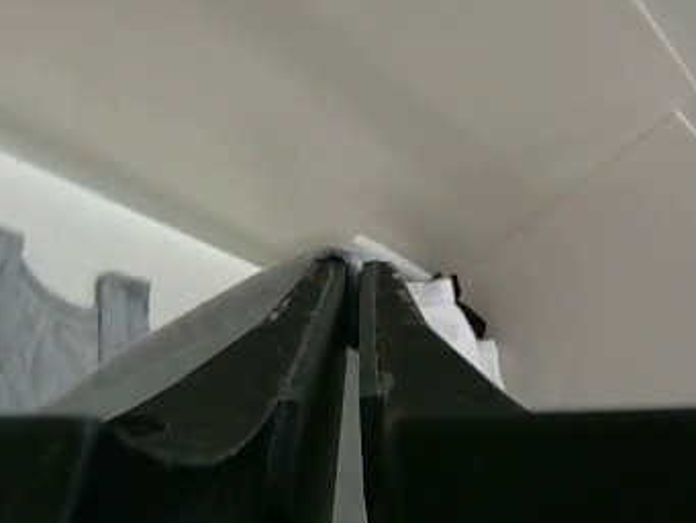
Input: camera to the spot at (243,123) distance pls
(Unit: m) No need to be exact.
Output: 0.85m.
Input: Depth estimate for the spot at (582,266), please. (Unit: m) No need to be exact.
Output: 1.06m.
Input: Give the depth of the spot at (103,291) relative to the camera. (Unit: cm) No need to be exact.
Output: 74cm.
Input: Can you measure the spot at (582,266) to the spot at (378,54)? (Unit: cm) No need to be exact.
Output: 43cm.
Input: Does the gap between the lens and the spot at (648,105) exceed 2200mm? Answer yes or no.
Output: No.
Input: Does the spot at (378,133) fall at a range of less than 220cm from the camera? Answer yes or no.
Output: Yes.
